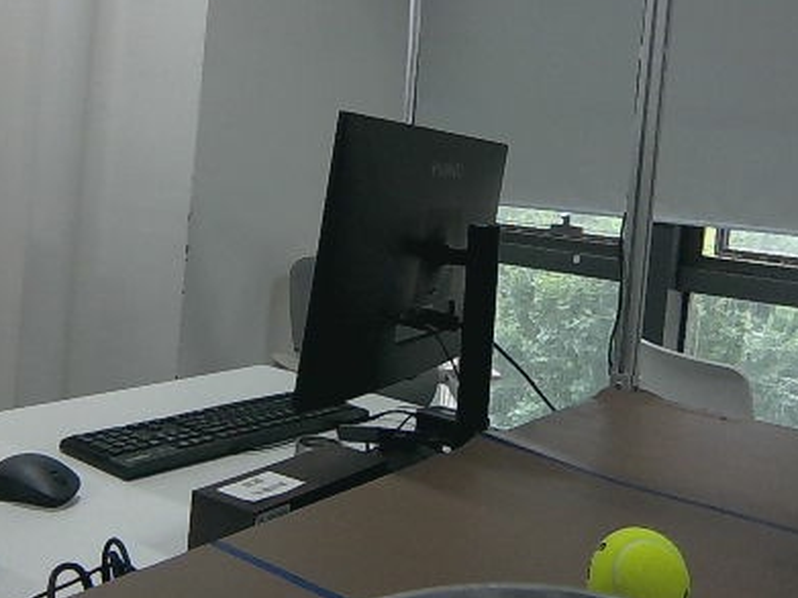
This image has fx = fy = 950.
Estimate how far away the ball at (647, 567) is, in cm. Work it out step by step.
True size ≈ 6.3 cm
Endpoints: (594, 552), (688, 579)
Apparent size = √((688 - 594)² + (579 - 552)²) = 98 px
Distance from the camera = focal length · true size / apparent size = 950 · 6.3 / 98 = 61.1 cm
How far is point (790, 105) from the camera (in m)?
2.52
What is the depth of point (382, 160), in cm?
104.4
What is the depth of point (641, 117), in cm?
137.6
